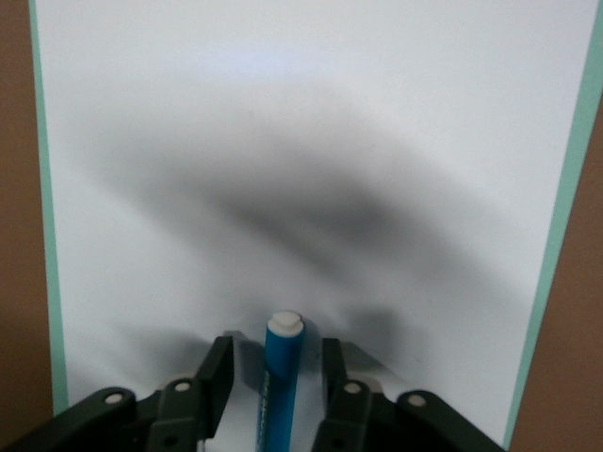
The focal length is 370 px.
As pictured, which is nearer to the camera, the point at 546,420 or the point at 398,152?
the point at 398,152

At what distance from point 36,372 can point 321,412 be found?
141mm

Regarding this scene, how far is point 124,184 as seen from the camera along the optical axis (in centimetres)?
15.5

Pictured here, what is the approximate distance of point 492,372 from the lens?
162mm

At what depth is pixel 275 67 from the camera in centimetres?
14.1

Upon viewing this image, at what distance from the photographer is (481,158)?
0.470 feet

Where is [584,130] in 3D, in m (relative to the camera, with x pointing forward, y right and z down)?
(0.139, 0.108, -0.038)

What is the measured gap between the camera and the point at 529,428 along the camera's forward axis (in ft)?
0.550

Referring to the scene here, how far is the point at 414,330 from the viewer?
0.524ft

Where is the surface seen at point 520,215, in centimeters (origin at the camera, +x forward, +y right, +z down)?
(14.7, 8.8, -0.5)

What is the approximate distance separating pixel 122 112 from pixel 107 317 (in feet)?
0.305

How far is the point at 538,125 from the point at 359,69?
2.86 inches

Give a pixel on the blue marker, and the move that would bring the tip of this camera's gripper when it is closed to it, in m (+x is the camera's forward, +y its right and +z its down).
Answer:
(281, 378), offset (-0.012, 0.001, 0.003)

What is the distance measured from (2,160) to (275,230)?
12.3 centimetres

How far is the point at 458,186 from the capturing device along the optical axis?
0.146 meters

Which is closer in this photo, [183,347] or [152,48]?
[152,48]

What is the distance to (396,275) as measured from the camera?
0.155m
